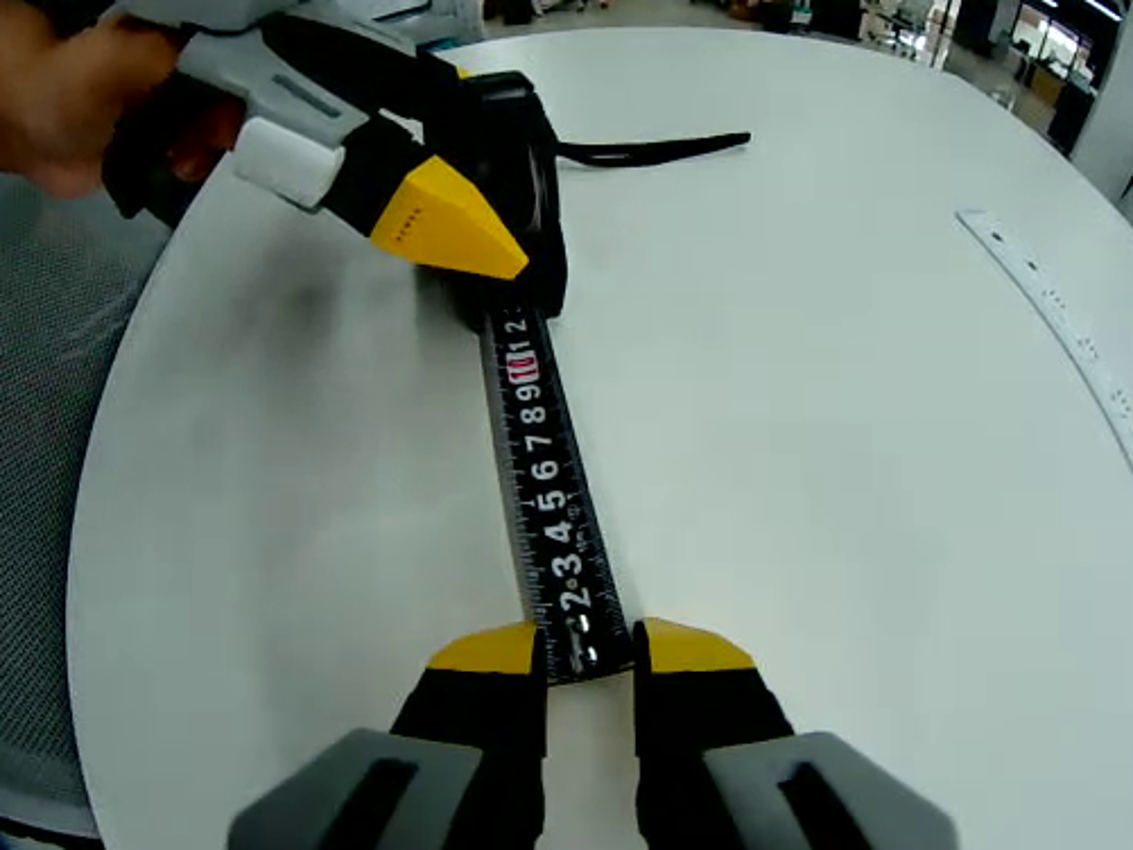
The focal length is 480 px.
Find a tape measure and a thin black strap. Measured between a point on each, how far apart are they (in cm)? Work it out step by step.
Tape measure: at (559, 552), depth ≈ 12.2 cm
Thin black strap: at (645, 154), depth ≈ 25.0 cm
Offset across the image ≈ 18.6 cm
Depth offset = 25.0 - 12.2 = 12.8 cm
Distance = √(offset across the image² + depth offset²) = √(18.6² + 12.8²) = 22.6 cm
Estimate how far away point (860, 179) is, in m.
0.256
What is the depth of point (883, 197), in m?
0.247
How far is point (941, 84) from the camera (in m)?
0.475
